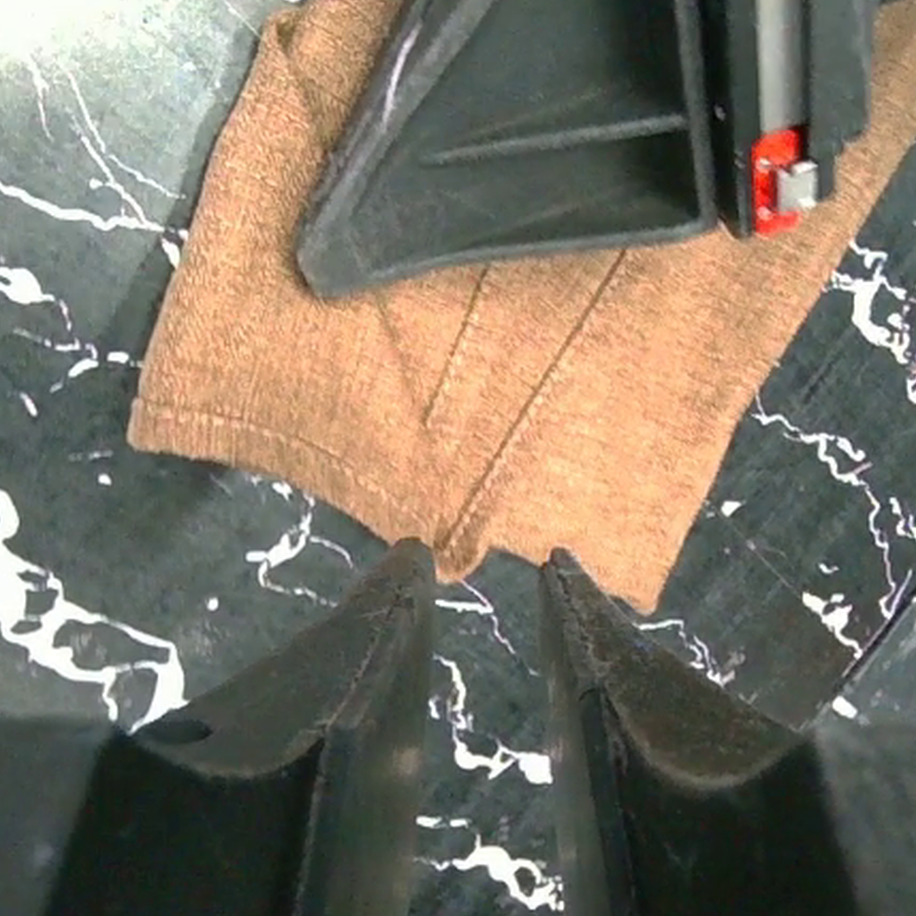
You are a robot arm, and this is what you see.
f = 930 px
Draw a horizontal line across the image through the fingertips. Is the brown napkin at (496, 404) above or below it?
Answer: Above.
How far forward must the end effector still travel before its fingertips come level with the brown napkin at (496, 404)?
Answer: 0.071 m forward.
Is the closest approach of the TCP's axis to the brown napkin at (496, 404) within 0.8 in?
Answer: nope
